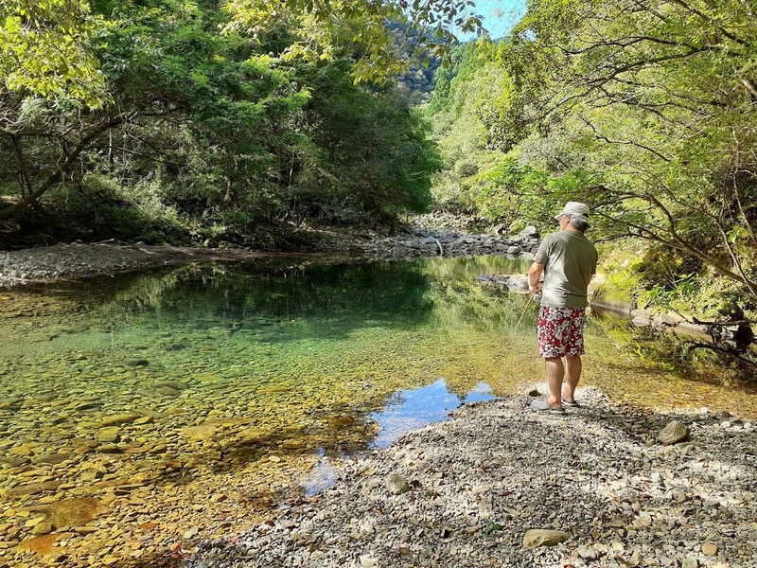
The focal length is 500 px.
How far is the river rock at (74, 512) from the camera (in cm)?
356.8
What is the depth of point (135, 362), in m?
7.29
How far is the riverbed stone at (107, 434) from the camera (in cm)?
480.1
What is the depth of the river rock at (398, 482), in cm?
357.8
